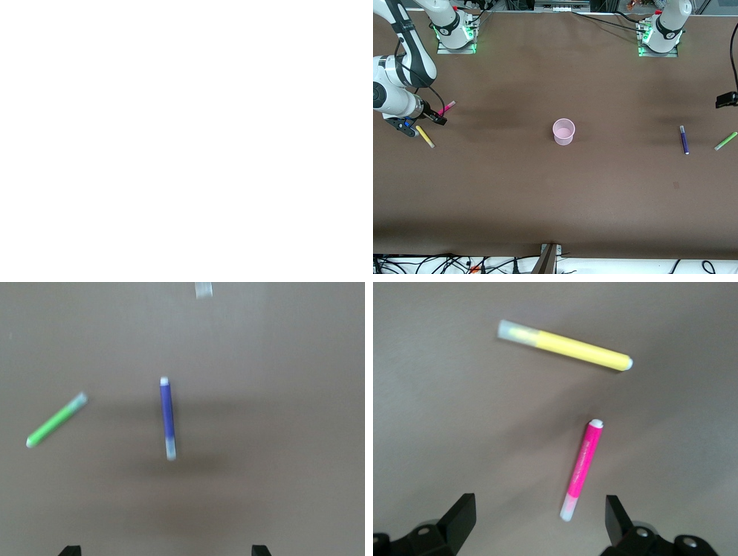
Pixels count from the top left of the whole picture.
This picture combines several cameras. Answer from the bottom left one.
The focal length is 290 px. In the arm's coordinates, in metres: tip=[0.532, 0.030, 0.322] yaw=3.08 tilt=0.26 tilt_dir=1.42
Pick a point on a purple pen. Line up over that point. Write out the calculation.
Purple pen: at (166, 417)
Spot straight below the gripper: (182, 412)
Offset right in the picture ≈ -0.026 m
Offset up in the picture ≈ -0.005 m
Picture right, in the arm's axes = (cos(yaw), sin(yaw)) = (cos(3.08), sin(3.08)) = (-0.998, 0.062)
Picture up, in the arm's axes = (-sin(yaw), cos(yaw)) = (-0.062, -0.998)
Move = offset right × picture right + offset up × picture up = -0.026 × (-0.998, 0.062) + (-0.005) × (-0.062, -0.998) = (0.026, 0.003) m
New position = tip + move = (0.532, 0.030) + (0.026, 0.003) = (0.558, 0.033) m
Length of the move = √(0.026² + 0.003²) = 0.026 m
Already lined up (within 0.02 m)? 0.026 ≥ 0.02, so no
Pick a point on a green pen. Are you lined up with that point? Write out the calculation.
Green pen: at (55, 421)
Spot straight below the gripper: (182, 412)
Offset right in the picture ≈ -0.213 m
Offset up in the picture ≈ -0.009 m
Picture right, in the arm's axes = (cos(yaw), sin(yaw)) = (cos(3.08), sin(3.08)) = (-0.998, 0.062)
Picture up, in the arm's axes = (-sin(yaw), cos(yaw)) = (-0.062, -0.998)
Move = offset right × picture right + offset up × picture up = -0.213 × (-0.998, 0.062) + (-0.009) × (-0.062, -0.998) = (0.213, -0.004) m
New position = tip + move = (0.532, 0.030) + (0.213, -0.004) = (0.745, 0.026) m
Length of the move = √(0.213² + (-0.004)²) = 0.213 m
Lined up (within 0.02 m)? 0.213 ≥ 0.02, so no
